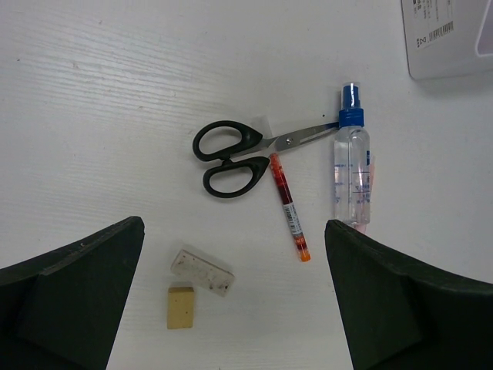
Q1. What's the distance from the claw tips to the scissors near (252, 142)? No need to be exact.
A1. The scissors near (252, 142) is located 12 cm from the end effector's fingertips.

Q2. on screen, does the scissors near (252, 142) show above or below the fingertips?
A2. The scissors near (252, 142) appears above the fingertips in the camera image.

